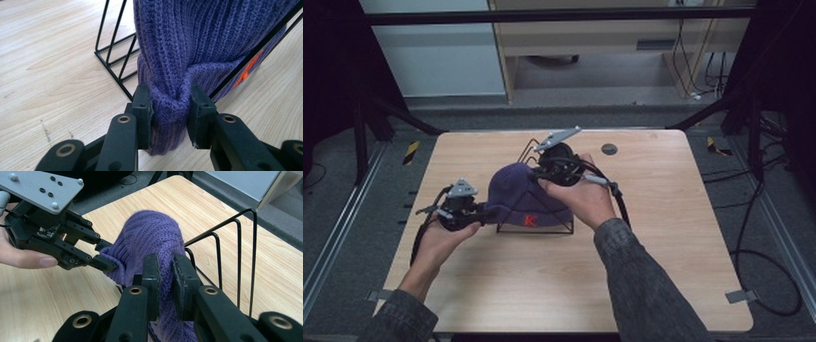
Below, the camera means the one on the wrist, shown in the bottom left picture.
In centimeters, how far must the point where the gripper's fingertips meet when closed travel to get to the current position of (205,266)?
24.0

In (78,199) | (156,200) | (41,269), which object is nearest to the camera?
(41,269)

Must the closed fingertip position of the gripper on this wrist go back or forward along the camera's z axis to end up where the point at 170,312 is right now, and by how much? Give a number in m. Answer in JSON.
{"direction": "back", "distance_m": 0.019}

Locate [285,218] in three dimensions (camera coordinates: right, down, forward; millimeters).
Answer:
(1044, -296, 1199)

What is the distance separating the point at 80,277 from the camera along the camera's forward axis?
1.056ft

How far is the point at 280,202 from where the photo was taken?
4.289 ft

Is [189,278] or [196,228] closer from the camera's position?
[189,278]

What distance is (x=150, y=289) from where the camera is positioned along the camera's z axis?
3.02 inches

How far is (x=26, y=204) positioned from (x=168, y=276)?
15.6 cm

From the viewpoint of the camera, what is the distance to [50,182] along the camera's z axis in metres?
0.15

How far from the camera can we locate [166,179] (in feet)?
1.68

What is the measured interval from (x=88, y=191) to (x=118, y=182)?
1.144 feet

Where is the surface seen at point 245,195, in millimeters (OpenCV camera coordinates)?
(784, -507, 1282)

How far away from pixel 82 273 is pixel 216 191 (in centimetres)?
150.5

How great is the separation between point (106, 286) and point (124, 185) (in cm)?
151.3

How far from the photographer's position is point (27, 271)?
0.33 metres

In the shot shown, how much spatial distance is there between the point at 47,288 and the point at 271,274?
454 millimetres

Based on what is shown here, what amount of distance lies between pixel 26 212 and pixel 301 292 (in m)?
0.44

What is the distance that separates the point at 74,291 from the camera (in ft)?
1.00

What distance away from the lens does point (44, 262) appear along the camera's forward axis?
0.18m

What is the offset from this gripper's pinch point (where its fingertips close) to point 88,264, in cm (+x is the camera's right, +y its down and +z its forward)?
(-9.4, 0.4, 9.7)

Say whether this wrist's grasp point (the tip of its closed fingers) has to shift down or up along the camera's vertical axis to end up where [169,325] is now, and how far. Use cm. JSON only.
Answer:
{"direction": "down", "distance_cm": 3.5}

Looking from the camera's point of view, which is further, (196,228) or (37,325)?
(196,228)

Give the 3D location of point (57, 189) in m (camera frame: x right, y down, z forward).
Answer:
(-0.091, -0.065, 0.150)

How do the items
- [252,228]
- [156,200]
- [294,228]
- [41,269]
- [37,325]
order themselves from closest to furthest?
[37,325], [41,269], [252,228], [156,200], [294,228]

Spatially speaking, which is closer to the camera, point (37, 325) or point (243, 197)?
point (37, 325)

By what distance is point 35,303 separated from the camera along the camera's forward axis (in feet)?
0.96
